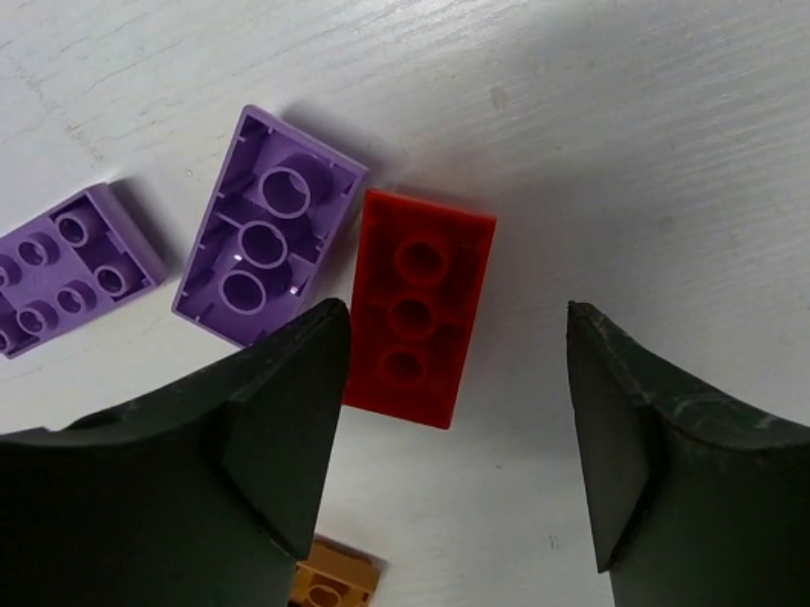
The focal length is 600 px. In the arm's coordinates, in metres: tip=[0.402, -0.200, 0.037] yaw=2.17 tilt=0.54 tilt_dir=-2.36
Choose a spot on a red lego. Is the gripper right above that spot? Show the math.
Red lego: pixel (422, 260)
Spot straight below the gripper: (458, 306)
Error right in the image ≈ -0.009 m
Error up in the image ≈ 0.011 m
Image right, in the arm's axes = (cos(yaw), sin(yaw)) = (cos(2.17), sin(2.17)) = (-0.564, 0.826)
Image up, in the arm's axes = (-sin(yaw), cos(yaw)) = (-0.826, -0.564)
Move = error right × image right + error up × image up = -0.009 × (-0.564, 0.826) + 0.011 × (-0.826, -0.564) = (-0.004, -0.014) m
New position = tip + move = (0.402, -0.200) + (-0.004, -0.014) = (0.398, -0.214) m
Length of the move = √((-0.004)² + (-0.014)²) = 0.015 m
Lined up (within 0.02 m)? 0.015 < 0.02, so yes
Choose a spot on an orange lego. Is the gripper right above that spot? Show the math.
Orange lego: pixel (333, 578)
Spot straight below the gripper: (458, 306)
Error right in the image ≈ -0.050 m
Error up in the image ≈ -0.119 m
Image right, in the arm's axes = (cos(yaw), sin(yaw)) = (cos(2.17), sin(2.17)) = (-0.564, 0.826)
Image up, in the arm's axes = (-sin(yaw), cos(yaw)) = (-0.826, -0.564)
Move = error right × image right + error up × image up = -0.050 × (-0.564, 0.826) + (-0.119) × (-0.826, -0.564) = (0.126, 0.026) m
New position = tip + move = (0.402, -0.200) + (0.126, 0.026) = (0.528, -0.174) m
Length of the move = √(0.126² + 0.026²) = 0.129 m
Lined up (within 0.02 m)? 0.129 ≥ 0.02, so no
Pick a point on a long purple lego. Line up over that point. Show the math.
Long purple lego: pixel (77, 263)
Spot straight below the gripper: (458, 306)
Error right in the image ≈ -0.108 m
Error up in the image ≈ 0.005 m
Image right, in the arm's axes = (cos(yaw), sin(yaw)) = (cos(2.17), sin(2.17)) = (-0.564, 0.826)
Image up, in the arm's axes = (-sin(yaw), cos(yaw)) = (-0.826, -0.564)
Move = error right × image right + error up × image up = -0.108 × (-0.564, 0.826) + 0.005 × (-0.826, -0.564) = (0.057, -0.092) m
New position = tip + move = (0.402, -0.200) + (0.057, -0.092) = (0.459, -0.292) m
Length of the move = √(0.057² + (-0.092)²) = 0.108 m
Lined up to begin with (within 0.02 m)? 0.108 ≥ 0.02, so no
